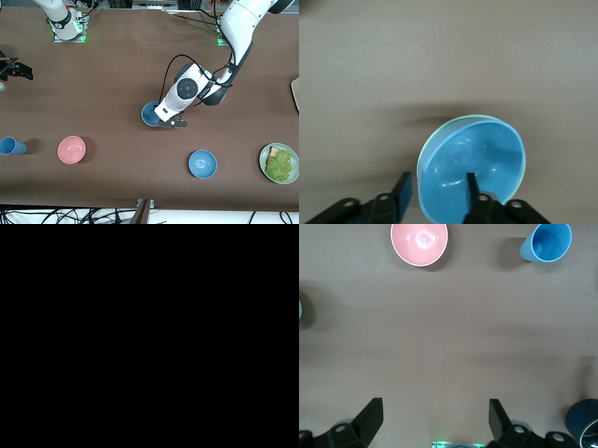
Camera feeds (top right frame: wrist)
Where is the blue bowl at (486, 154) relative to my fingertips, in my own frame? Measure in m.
0.058 m to the right / 0.003 m up / 0.075 m forward
